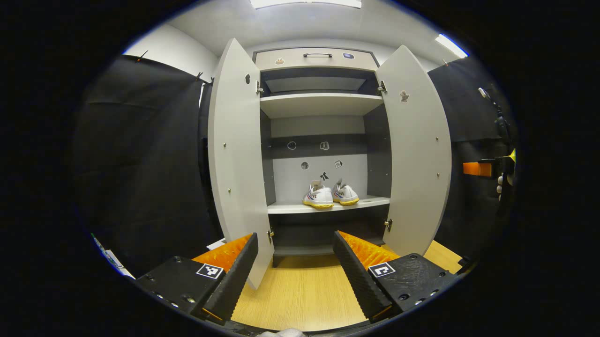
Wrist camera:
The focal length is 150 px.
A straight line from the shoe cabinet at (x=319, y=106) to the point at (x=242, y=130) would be 369 mm long.
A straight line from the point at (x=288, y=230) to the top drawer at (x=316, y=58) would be 876 mm long.
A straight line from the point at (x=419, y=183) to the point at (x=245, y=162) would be 473 mm long.
